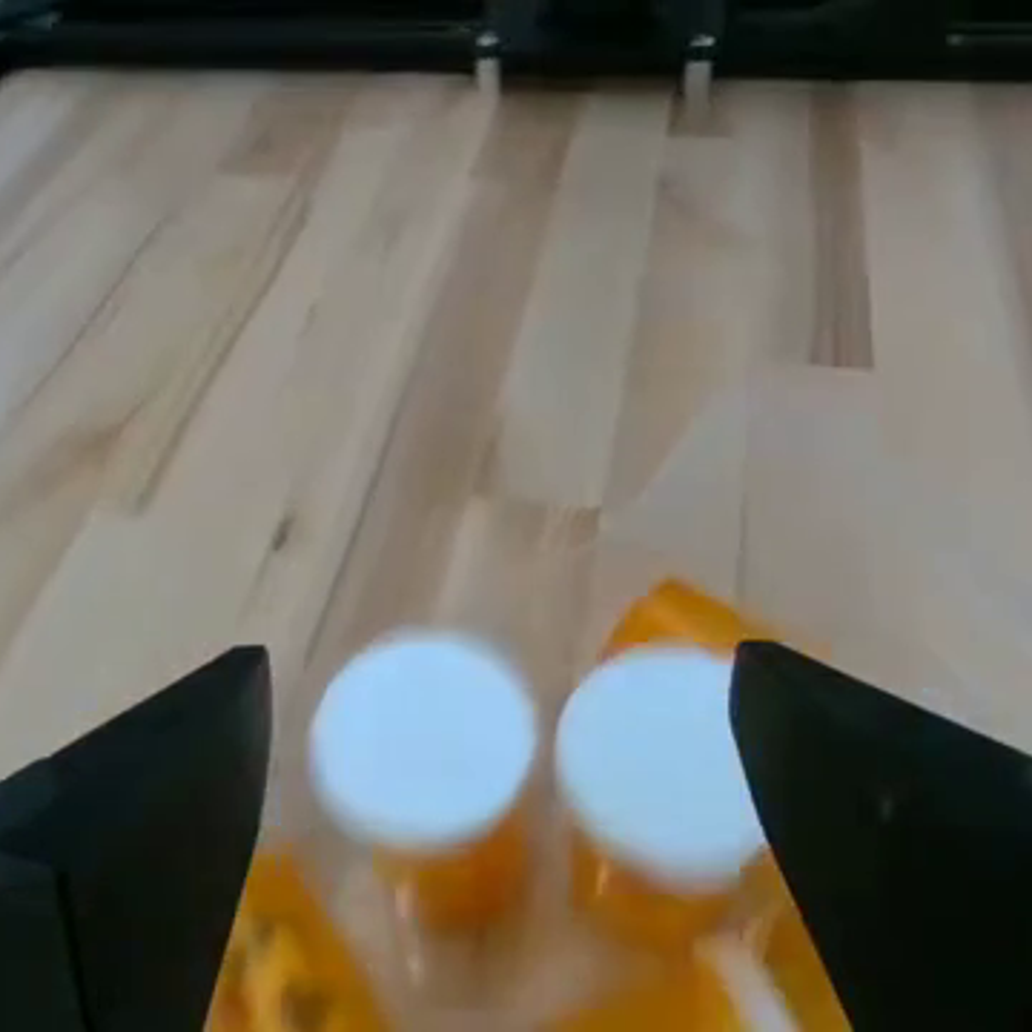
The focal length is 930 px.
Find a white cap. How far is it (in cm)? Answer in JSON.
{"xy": [422, 729], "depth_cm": 18.7}
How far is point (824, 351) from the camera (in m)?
0.35
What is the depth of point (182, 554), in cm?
32.0
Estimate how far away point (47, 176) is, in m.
0.50
